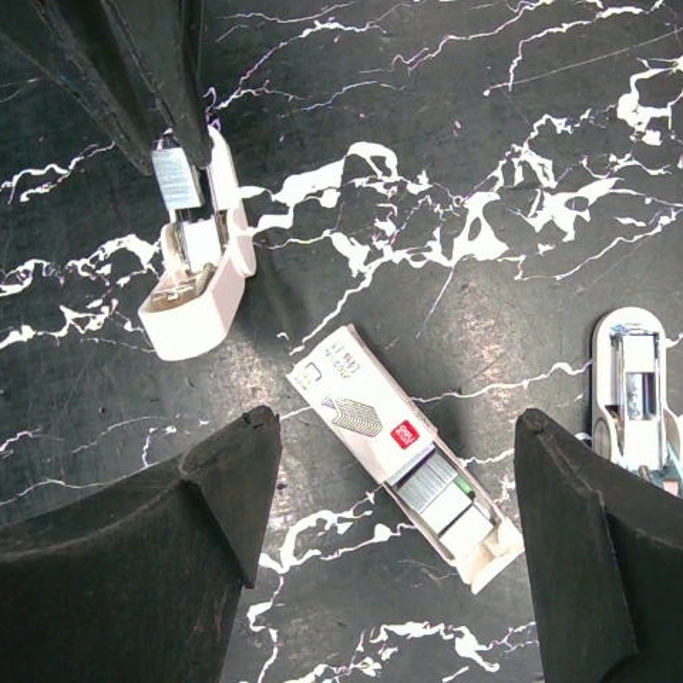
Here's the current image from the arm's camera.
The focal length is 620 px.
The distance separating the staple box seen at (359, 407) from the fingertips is 0.078 metres.
